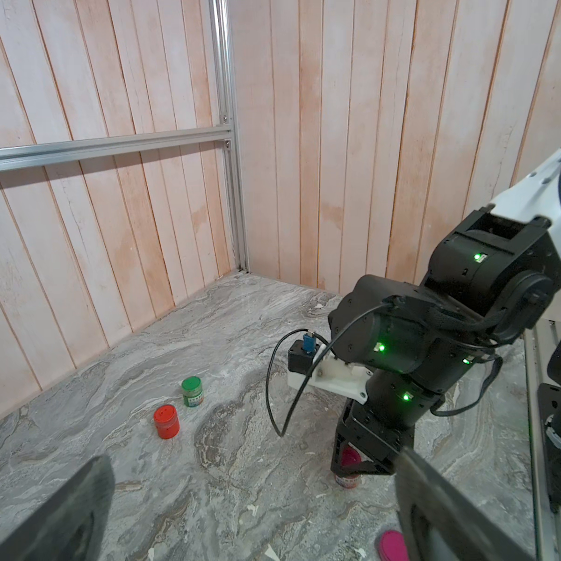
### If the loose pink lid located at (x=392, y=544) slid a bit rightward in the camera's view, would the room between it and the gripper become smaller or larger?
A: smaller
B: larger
B: larger

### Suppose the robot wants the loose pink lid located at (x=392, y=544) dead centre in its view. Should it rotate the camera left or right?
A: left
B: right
B: right

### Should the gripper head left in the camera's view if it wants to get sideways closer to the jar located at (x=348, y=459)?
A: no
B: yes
A: no

